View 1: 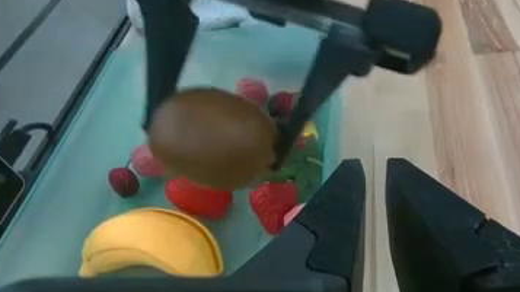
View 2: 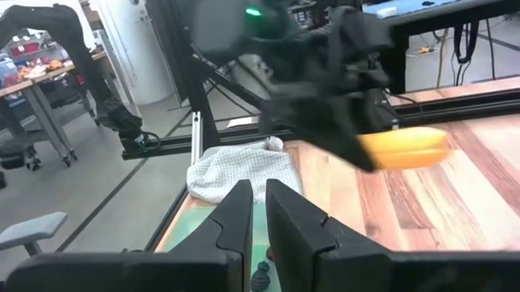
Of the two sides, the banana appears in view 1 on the left.
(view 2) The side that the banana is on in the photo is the right.
